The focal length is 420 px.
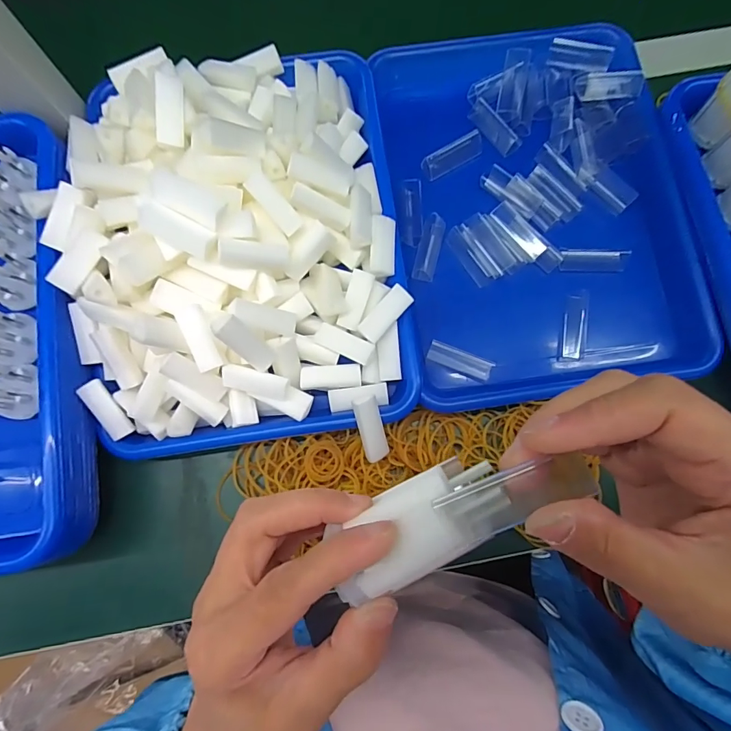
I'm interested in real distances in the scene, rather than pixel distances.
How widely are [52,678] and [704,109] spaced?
802 millimetres

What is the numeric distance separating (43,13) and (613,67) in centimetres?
109.9

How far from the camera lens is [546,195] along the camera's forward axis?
375 mm

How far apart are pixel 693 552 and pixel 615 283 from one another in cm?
28.7

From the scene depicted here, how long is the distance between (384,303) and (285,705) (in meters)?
0.245

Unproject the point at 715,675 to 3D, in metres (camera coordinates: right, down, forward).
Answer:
(0.181, 0.161, 0.208)

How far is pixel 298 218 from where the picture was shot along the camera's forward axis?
0.323 metres

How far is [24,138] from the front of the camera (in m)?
0.339

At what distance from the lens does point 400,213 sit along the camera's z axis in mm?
366

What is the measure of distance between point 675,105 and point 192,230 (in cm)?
40.9

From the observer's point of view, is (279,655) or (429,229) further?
(429,229)

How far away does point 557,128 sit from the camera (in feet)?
1.242

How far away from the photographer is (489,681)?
241 millimetres

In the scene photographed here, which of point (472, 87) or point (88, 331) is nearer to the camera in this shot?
point (88, 331)

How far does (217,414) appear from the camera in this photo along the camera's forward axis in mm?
313

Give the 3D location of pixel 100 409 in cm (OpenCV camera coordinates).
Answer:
(-19.3, 3.2, 31.3)

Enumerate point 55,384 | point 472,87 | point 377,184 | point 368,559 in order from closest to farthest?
point 368,559 < point 55,384 < point 377,184 < point 472,87

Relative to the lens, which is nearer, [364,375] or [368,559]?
[368,559]

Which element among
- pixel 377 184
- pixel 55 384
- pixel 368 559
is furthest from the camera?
pixel 377 184

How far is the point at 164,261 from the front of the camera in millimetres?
298

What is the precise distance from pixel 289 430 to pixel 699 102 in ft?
1.430

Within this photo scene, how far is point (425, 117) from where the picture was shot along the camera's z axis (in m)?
0.407

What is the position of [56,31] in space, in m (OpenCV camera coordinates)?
(-0.636, -0.685, 0.924)
